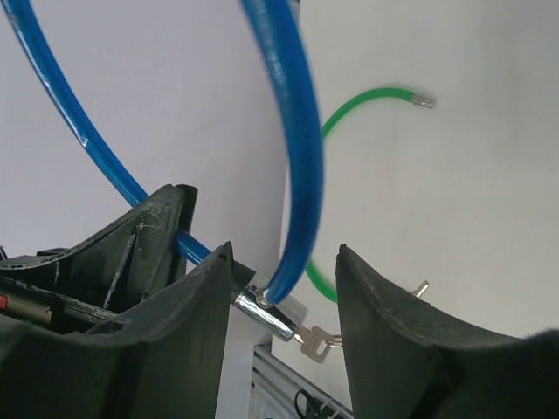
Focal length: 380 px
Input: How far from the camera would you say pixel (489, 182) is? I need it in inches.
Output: 13.3
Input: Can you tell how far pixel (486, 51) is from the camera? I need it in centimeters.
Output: 35.3
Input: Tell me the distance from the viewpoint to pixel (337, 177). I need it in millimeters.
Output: 552
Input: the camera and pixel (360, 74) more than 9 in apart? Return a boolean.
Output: True
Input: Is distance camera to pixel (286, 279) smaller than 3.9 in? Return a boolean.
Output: False
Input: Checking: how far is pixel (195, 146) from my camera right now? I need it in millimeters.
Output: 695
